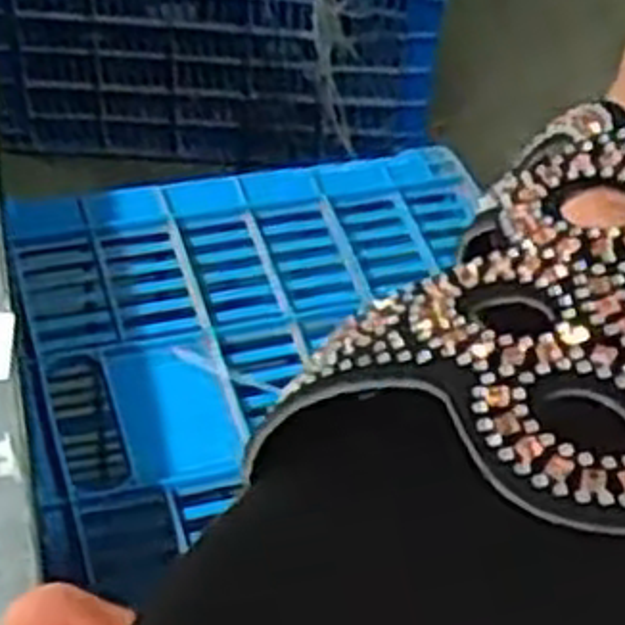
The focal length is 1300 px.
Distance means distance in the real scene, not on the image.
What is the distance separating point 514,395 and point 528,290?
0.066 ft

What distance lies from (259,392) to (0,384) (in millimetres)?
199

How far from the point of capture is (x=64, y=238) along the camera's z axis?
962 millimetres

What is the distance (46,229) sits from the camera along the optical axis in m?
0.966

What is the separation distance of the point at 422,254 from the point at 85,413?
29.4 cm

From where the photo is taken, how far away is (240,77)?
6.699 feet

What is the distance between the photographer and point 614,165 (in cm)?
19.3

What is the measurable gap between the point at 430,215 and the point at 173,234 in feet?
0.658

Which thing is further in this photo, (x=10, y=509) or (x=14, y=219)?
(x=14, y=219)

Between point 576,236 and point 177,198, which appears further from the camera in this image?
point 177,198

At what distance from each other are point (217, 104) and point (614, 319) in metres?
1.948

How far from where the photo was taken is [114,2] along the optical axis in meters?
1.945

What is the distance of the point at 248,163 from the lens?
2.182 m

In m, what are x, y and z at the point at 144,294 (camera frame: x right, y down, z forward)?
(-0.119, -0.012, 0.931)

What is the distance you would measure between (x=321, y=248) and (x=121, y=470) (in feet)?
0.849

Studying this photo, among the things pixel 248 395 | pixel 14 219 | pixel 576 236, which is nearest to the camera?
pixel 576 236

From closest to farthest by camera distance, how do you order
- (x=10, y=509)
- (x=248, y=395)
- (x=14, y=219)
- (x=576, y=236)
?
1. (x=576, y=236)
2. (x=10, y=509)
3. (x=248, y=395)
4. (x=14, y=219)

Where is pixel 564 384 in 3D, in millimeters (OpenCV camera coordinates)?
(32, 9, 167)

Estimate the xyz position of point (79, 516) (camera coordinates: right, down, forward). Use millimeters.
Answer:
(-141, 124, 782)

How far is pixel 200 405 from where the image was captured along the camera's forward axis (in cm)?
85.9

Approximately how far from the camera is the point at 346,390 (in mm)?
177

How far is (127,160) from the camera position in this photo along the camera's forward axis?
2.145 m

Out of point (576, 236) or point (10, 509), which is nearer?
point (576, 236)
